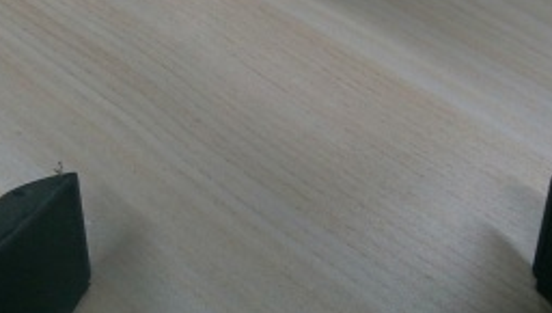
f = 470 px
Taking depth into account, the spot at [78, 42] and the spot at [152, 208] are 5 cm apart.
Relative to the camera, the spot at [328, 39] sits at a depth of 13 cm.
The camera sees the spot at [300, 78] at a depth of 12 cm.
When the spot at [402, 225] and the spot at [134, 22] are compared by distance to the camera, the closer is the spot at [402, 225].
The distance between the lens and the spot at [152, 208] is 10 cm.
